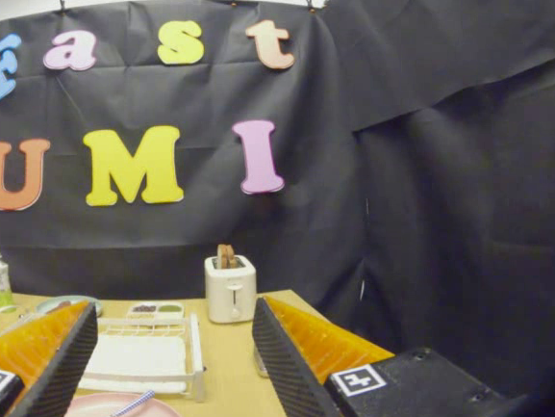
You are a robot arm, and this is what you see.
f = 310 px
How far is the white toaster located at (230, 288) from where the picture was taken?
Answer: It's roughly 76.1 centimetres from the lens.
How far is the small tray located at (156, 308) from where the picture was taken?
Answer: It's roughly 82.2 centimetres from the lens.
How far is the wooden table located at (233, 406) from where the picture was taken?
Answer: It's roughly 39.3 centimetres from the lens.
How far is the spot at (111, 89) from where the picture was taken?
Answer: It's roughly 95.4 centimetres from the lens.
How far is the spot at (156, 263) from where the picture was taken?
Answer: It's roughly 101.1 centimetres from the lens.
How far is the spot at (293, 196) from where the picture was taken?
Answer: It's roughly 117.9 centimetres from the lens.
